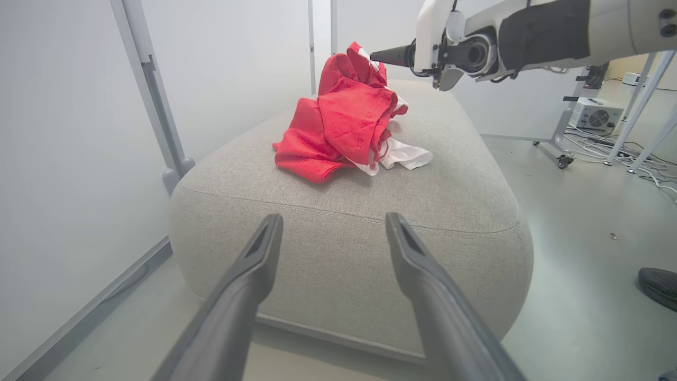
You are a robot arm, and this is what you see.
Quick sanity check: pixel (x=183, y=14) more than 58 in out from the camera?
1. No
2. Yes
1. No

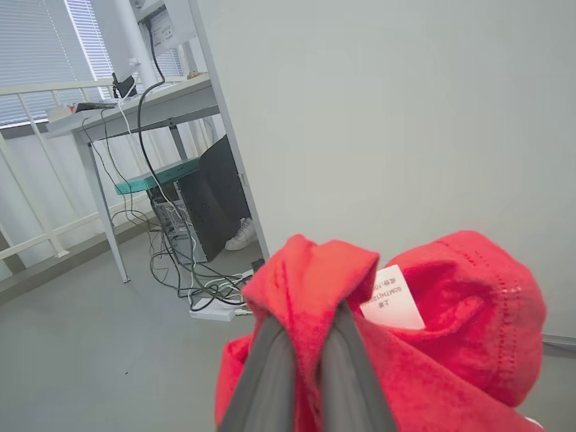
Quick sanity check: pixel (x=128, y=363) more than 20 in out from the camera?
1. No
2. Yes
2. Yes

